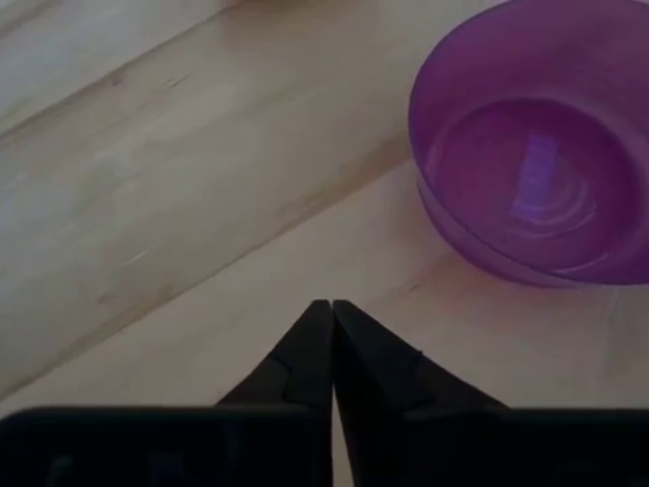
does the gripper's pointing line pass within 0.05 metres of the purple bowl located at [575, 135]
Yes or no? no
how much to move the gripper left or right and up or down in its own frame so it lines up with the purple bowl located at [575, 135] right: 12.3 centimetres, up: 3.5 centimetres
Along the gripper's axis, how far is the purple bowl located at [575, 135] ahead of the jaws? 11.7 centimetres
